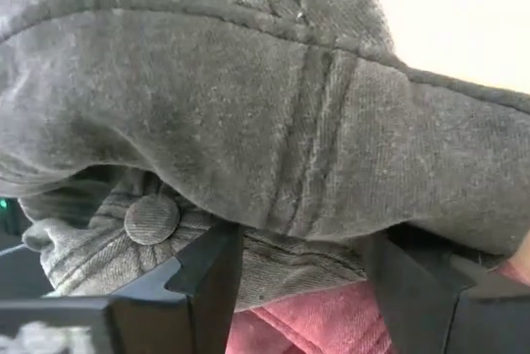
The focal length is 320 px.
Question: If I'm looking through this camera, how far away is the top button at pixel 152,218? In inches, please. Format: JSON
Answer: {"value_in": 4.1}

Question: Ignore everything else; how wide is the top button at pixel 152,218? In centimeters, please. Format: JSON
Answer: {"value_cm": 1.9}

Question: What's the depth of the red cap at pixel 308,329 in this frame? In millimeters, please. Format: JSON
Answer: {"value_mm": 110}

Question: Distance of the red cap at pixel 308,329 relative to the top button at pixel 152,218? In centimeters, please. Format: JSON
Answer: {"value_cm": 6.5}

